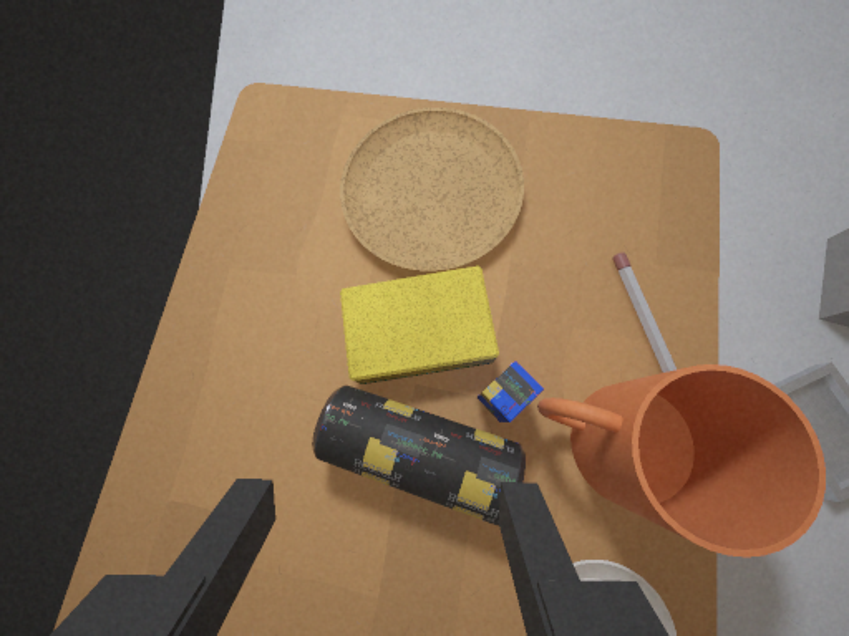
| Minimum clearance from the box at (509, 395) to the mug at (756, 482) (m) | 0.004 meters |
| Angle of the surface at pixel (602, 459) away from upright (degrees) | 0 degrees |
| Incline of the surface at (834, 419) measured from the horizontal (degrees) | 0 degrees |
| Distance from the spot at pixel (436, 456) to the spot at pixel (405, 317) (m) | 0.099 meters |
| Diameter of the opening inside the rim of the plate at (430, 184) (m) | 0.147 meters |
